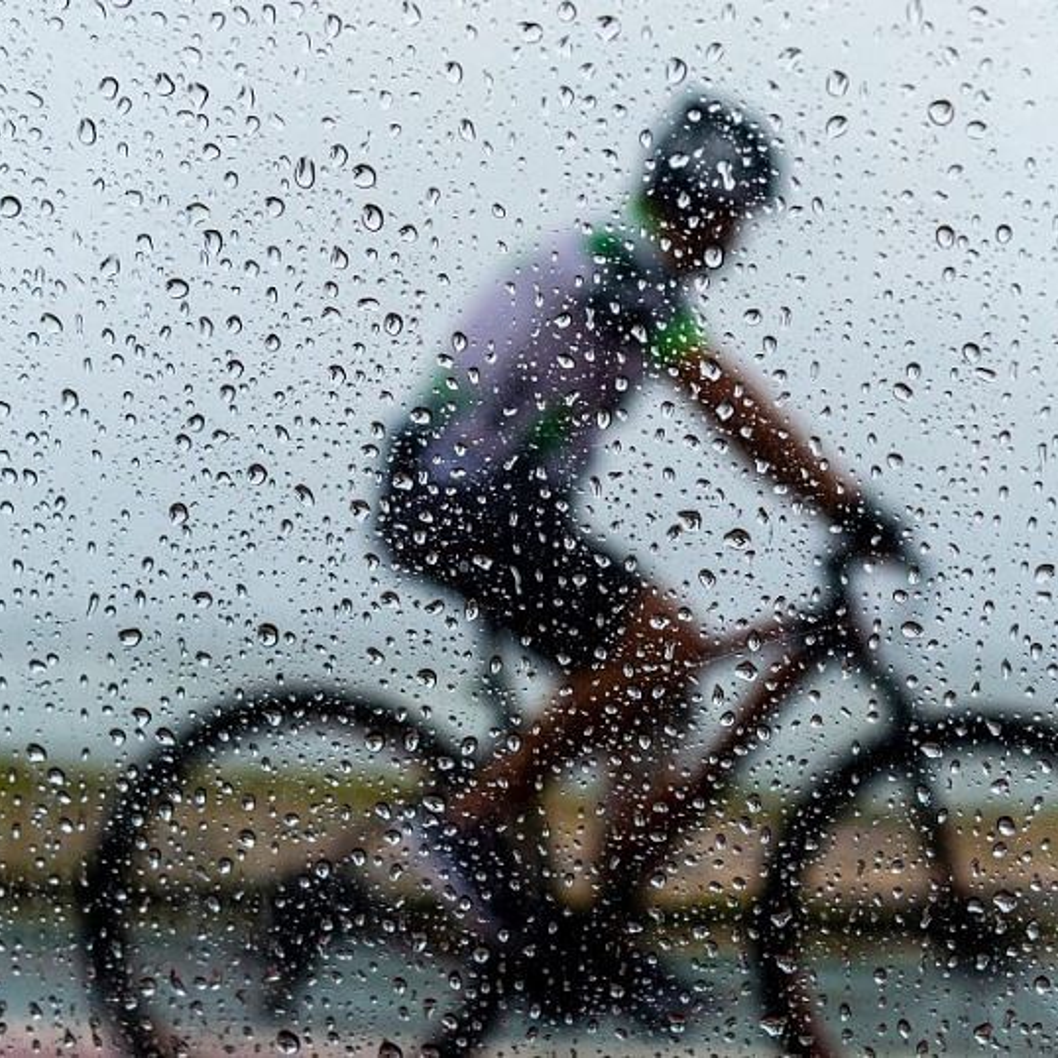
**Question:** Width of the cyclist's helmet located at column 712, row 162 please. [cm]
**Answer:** roughly 20.9 cm

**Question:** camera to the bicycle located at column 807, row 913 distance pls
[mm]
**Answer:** roughly 3664 mm

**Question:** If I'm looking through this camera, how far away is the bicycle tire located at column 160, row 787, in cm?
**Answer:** roughly 365.5 cm

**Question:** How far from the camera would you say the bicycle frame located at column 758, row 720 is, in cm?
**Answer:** roughly 363.9 cm

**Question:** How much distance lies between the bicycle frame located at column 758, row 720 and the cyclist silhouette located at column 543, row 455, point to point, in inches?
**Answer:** roughly 21.8 in

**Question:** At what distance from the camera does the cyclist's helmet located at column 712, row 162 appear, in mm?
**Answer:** roughly 3623 mm

